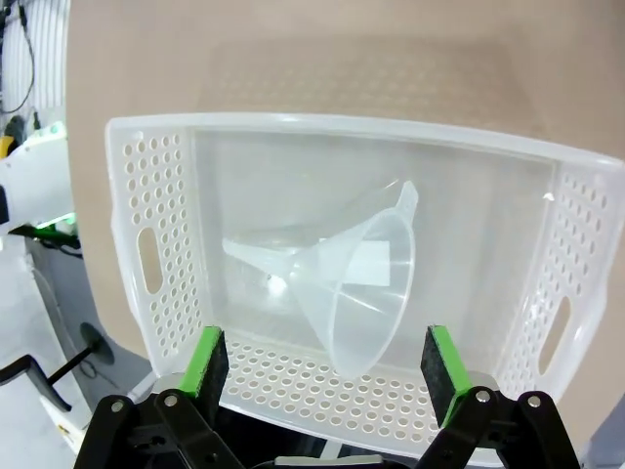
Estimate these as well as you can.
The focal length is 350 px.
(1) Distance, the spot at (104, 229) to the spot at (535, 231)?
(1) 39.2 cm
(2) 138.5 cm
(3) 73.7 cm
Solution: 1
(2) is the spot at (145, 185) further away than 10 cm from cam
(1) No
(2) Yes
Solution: 2
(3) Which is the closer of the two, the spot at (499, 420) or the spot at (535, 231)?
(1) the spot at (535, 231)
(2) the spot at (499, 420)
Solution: 2
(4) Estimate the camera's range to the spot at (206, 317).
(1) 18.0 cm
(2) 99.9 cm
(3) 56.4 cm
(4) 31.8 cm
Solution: 4
